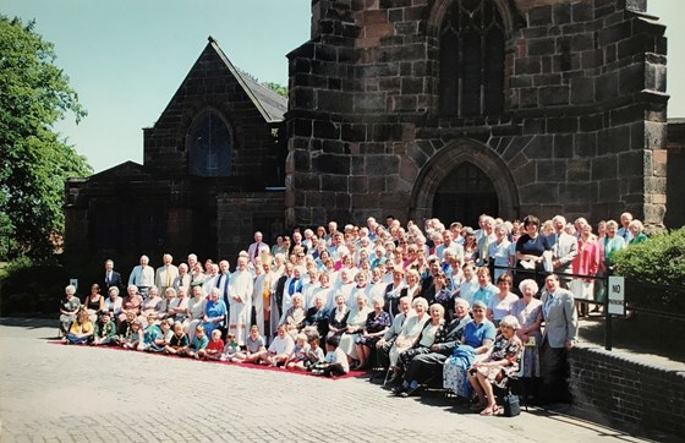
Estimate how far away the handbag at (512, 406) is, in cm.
1056.2
